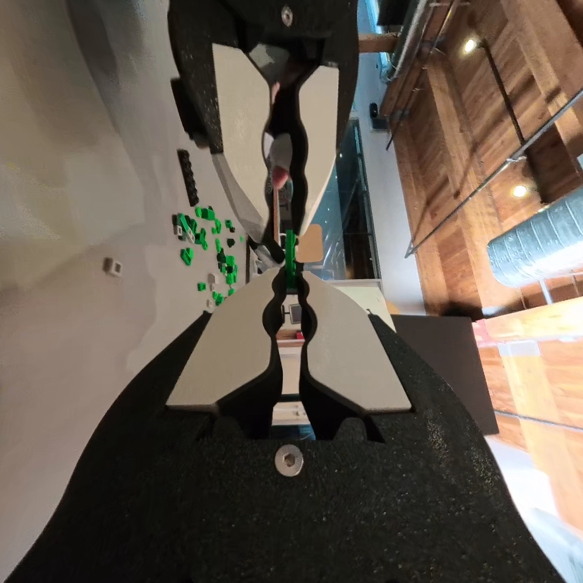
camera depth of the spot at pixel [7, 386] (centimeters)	8.2
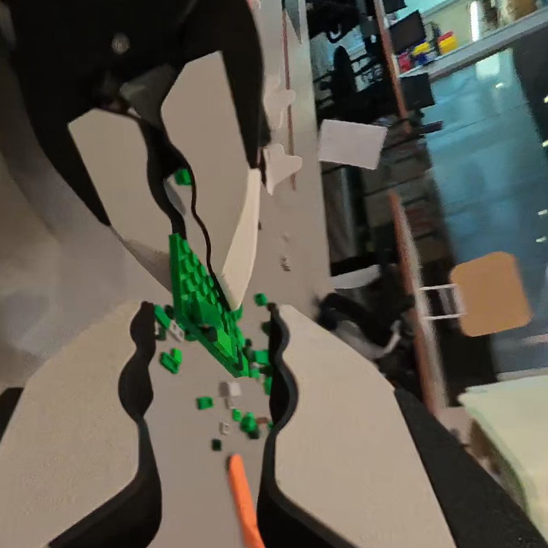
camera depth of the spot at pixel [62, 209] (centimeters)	22.4
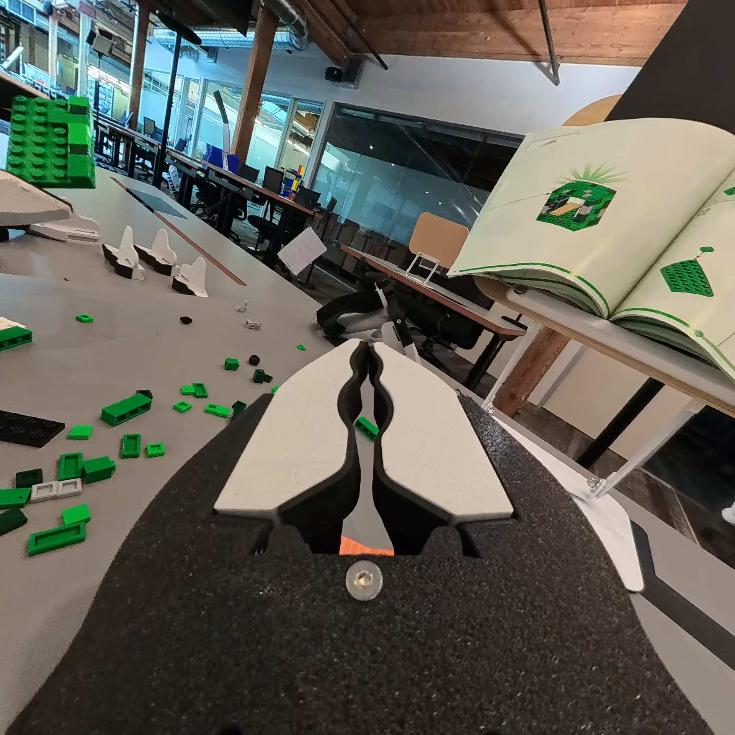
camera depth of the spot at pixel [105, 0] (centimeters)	480.0
